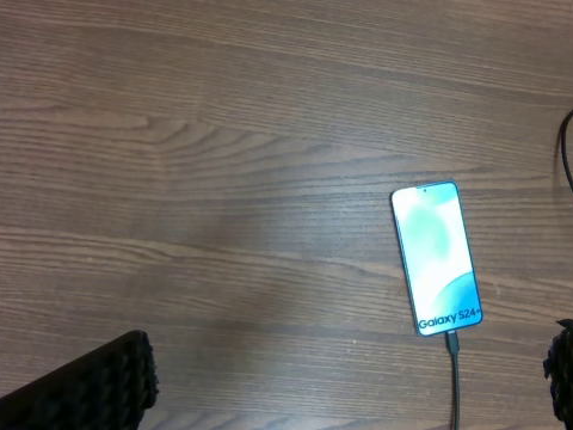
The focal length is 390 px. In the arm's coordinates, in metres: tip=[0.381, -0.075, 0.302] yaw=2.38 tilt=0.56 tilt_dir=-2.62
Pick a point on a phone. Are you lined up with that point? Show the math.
Phone: pixel (442, 281)
Spot straight below the gripper: (286, 272)
Error right in the image ~ 0.165 m
Error up in the image ~ -0.009 m
Image right, in the arm's axes = (cos(yaw), sin(yaw)) = (cos(2.38), sin(2.38)) = (-0.724, 0.690)
Image up, in the arm's axes = (-sin(yaw), cos(yaw)) = (-0.690, -0.724)
Move = error right * image right + error up * image up = 0.165 * (-0.724, 0.690) + (-0.009) * (-0.690, -0.724) = (-0.113, 0.120) m
Goal = tip + move = (0.381, -0.075) + (-0.113, 0.120) = (0.268, 0.045) m
Distance to move = sqrt((-0.113)**2 + 0.120**2) = 0.165 m
Lined up (within 0.02 m)? 0.165 >= 0.02, so no
